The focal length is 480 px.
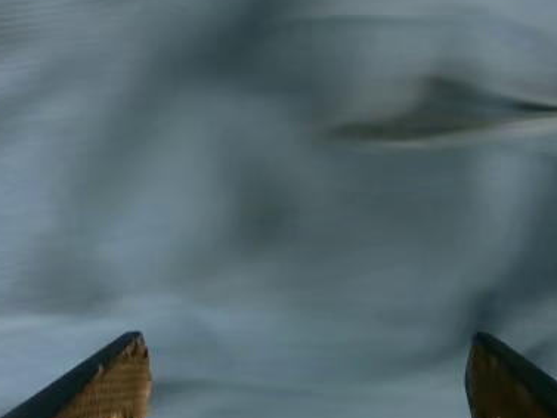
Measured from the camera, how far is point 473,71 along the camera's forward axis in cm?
14.4

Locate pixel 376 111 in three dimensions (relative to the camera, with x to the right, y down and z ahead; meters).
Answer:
(0.029, -0.029, 0.140)

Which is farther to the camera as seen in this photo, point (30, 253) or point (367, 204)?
point (367, 204)

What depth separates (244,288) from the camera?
149 mm

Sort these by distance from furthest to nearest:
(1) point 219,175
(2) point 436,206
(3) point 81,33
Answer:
(2) point 436,206 > (1) point 219,175 > (3) point 81,33

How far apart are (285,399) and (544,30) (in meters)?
0.152

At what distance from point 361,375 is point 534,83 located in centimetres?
12.0

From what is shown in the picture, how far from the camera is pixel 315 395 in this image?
0.175 meters

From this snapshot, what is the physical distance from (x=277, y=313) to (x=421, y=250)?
2.13 inches

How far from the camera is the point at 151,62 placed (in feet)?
0.384

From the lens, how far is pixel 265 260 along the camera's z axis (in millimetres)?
147

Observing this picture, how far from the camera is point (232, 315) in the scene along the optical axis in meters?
0.151

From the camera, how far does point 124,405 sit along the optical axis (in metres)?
0.087

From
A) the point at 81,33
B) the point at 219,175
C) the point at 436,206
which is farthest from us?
the point at 436,206

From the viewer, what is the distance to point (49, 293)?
0.131 metres

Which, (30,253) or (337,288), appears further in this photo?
(337,288)

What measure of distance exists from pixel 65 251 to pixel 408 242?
0.343ft

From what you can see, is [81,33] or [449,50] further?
[449,50]

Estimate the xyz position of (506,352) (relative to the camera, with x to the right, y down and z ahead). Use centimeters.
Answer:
(3.9, 2.5, 8.1)

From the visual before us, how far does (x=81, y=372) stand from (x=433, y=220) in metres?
0.120

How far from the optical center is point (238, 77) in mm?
124

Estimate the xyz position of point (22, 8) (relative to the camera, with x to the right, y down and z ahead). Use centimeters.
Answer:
(-5.5, -4.4, 10.5)

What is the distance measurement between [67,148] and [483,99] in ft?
0.403
